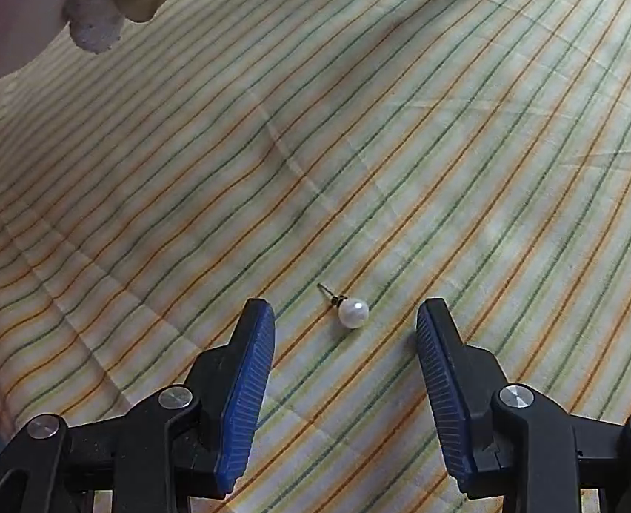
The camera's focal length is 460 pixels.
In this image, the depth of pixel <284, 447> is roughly 122 mm.
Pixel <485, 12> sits 166 mm from the camera.
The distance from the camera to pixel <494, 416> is 77 mm.
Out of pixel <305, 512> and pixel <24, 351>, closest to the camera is pixel <305, 512>.
